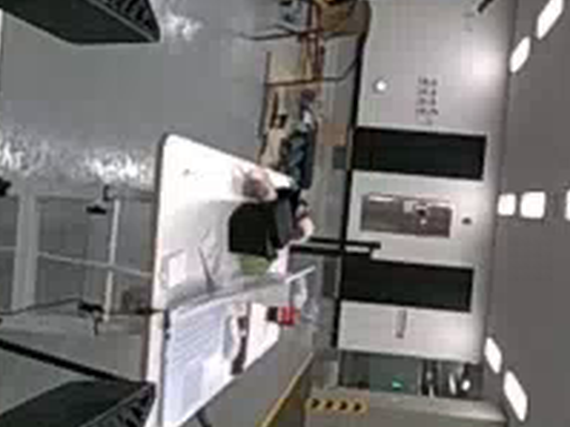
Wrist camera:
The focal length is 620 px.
A string stretched from pixel (468, 288) to pixel (93, 98) would measure 749 centimetres.
Pixel (508, 18) sits 863 centimetres from the camera.
From pixel (370, 159) to pixel (373, 190) it is 47 centimetres.
Pixel (93, 98) is at a depth of 248 centimetres.
